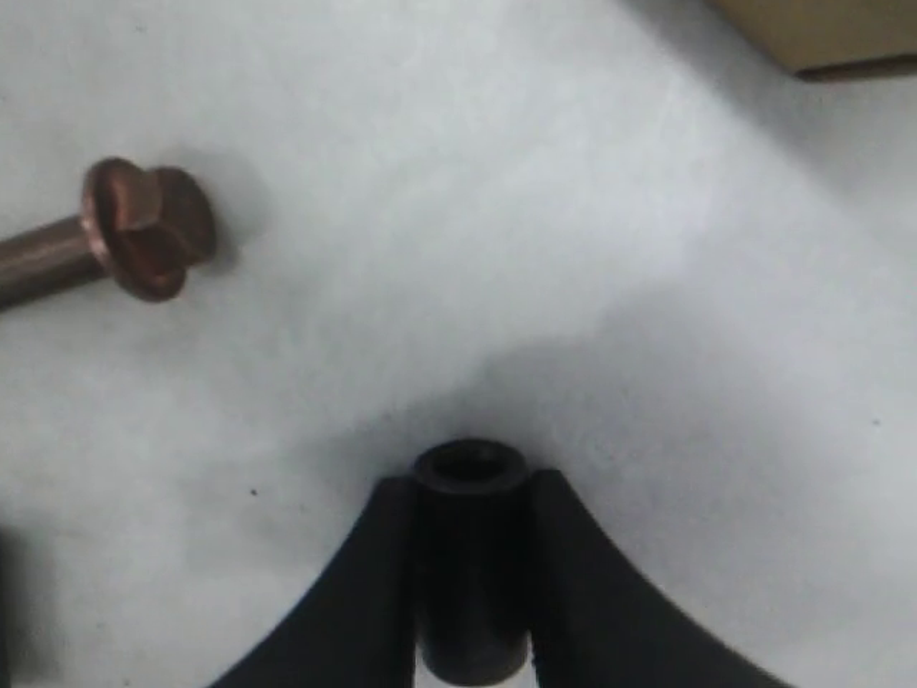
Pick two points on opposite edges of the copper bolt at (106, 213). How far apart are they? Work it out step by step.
True size ≈ 1.5 cm
Endpoints: (104, 159), (109, 276)
Size in pixels = √((109 − 104)² + (276 − 159)²) = 117 px
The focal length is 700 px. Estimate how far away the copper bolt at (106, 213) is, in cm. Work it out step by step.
Depth = focal length × true size ÷ size in pixels = 700 × 1.5 ÷ 117 = 9.0 cm
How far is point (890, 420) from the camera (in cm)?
11.4
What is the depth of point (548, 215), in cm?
10.3
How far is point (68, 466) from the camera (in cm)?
11.1
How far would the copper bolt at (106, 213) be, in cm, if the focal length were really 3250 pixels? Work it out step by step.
Depth = focal length × true size ÷ size in pixels = 3250 × 1.5 ÷ 117 = 41.7 cm
